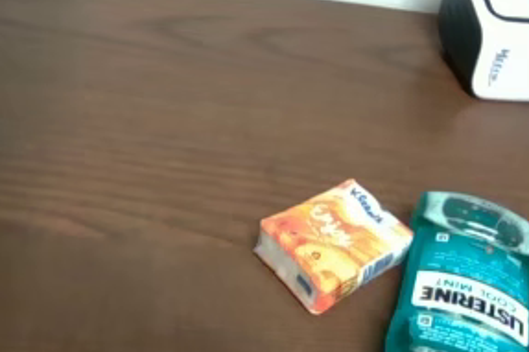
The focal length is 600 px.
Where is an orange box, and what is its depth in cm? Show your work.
Pixel: (332, 240)
Edge pixels: (307, 202), (360, 284)
Size in pixels = √((360 - 307)² + (284 - 202)²) = 98 px
Actual size ≈ 5.4 cm
Distance from the camera = focal length × actual size / size in pixels = 600 × 5.4 / 98 = 33.1 cm
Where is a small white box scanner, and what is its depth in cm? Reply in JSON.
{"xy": [505, 26], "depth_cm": 47.0}
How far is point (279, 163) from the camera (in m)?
0.399
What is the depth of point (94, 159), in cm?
37.4
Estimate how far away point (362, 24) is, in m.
0.577
